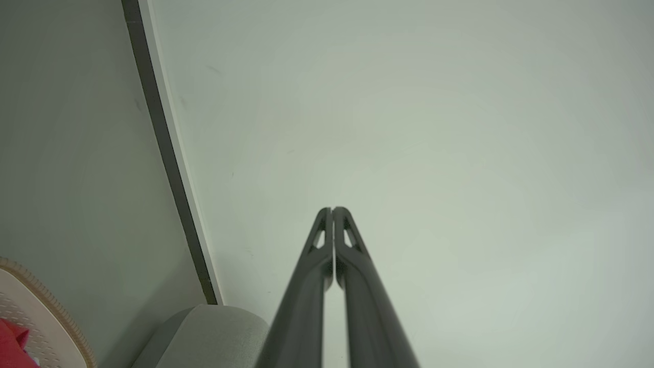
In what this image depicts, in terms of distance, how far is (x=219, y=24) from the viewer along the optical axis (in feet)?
1.80

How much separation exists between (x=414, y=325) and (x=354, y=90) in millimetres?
902

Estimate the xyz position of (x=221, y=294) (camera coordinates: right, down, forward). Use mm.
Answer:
(-403, 374, 935)

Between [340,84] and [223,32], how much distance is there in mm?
293

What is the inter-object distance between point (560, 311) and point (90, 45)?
5.417 feet

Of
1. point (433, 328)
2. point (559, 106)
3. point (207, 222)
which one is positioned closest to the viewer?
point (559, 106)

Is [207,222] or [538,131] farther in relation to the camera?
[207,222]

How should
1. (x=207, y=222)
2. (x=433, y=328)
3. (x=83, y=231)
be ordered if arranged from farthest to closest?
(x=433, y=328) > (x=207, y=222) > (x=83, y=231)

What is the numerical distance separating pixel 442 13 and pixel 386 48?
137 millimetres

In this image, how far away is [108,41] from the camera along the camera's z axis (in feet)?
1.66

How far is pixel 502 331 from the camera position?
982mm

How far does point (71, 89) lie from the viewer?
0.44m

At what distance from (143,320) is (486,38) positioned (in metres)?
1.10

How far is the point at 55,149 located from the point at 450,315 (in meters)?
1.23

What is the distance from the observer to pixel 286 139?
66.5 cm

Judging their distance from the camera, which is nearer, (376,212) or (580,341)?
(376,212)

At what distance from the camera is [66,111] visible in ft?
1.42

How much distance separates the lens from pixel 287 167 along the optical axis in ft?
2.30

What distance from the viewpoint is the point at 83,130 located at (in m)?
0.47

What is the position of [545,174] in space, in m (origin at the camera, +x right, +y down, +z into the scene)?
(0.614, -0.062, 0.677)

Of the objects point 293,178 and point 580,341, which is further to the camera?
point 580,341

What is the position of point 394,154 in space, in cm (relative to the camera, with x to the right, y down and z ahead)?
(18.2, -11.4, 67.3)

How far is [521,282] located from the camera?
0.86m
